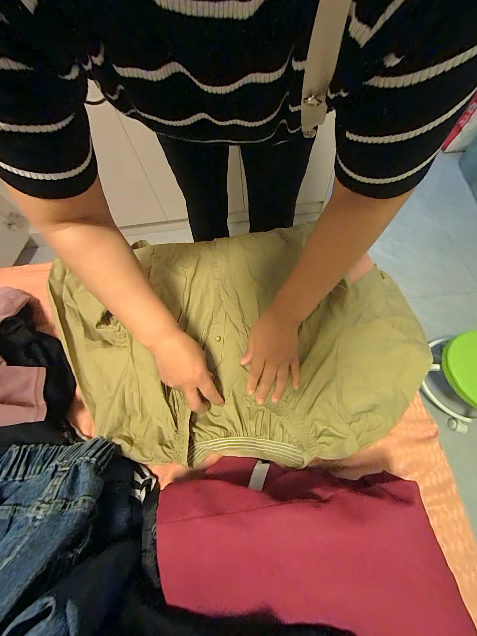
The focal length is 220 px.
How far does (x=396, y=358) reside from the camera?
35.9 cm

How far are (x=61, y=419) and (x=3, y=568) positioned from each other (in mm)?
207

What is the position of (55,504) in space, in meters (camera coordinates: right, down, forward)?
(-0.199, 0.202, 0.238)

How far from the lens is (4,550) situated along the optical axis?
22.3cm

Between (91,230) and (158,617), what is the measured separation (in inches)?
16.44

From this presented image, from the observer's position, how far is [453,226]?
1180mm

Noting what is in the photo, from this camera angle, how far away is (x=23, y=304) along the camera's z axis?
44.4cm

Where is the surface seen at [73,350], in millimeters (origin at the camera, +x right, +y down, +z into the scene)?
(-313, 62, 415)

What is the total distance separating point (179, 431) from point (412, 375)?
379mm

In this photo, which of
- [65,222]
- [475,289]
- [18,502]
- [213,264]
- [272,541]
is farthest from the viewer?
[475,289]

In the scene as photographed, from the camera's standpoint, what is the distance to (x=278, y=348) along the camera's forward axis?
0.362 m

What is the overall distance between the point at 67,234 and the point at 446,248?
160.5 cm

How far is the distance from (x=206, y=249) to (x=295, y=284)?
0.762 ft

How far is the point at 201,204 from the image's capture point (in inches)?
26.26

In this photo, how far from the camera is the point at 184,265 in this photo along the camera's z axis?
0.482 meters

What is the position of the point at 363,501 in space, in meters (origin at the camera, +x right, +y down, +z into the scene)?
(0.118, 0.173, 0.207)

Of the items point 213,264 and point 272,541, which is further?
point 213,264

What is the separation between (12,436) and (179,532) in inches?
11.39

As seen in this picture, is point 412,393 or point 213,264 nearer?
point 412,393

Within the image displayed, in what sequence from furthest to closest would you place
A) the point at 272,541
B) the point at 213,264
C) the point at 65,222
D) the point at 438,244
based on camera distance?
the point at 438,244 > the point at 213,264 > the point at 65,222 > the point at 272,541

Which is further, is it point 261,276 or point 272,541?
point 261,276

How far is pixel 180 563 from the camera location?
21.5cm

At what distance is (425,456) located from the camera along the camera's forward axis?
316 mm
